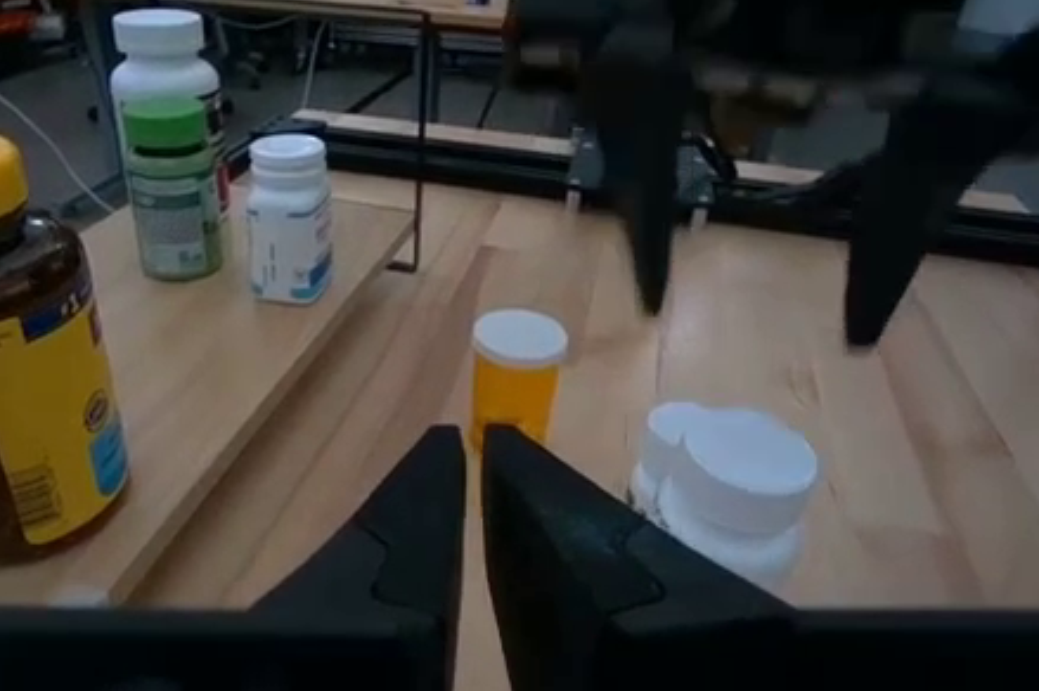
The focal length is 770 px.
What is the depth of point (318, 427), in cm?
41.2
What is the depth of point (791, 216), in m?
0.653
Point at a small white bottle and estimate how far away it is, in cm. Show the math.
Position in the image: (289, 211)
Edge pixels: (286, 135), (292, 303)
Span in pixels = sqrt((292 - 286)^2 + (303 - 135)^2) = 168 px
Actual span ≈ 9.0 cm
Distance from the camera = focal length * actual span / span in pixels = 770 * 9.0 / 168 = 41.2 cm
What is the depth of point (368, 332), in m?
0.495
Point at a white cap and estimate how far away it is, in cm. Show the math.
Position in the image: (519, 337)
Edge pixels: (474, 339), (566, 339)
Span in pixels = 566 - 474 = 92 px
Actual span ≈ 4.4 cm
Distance from the camera = focal length * actual span / span in pixels = 770 * 4.4 / 92 = 36.8 cm
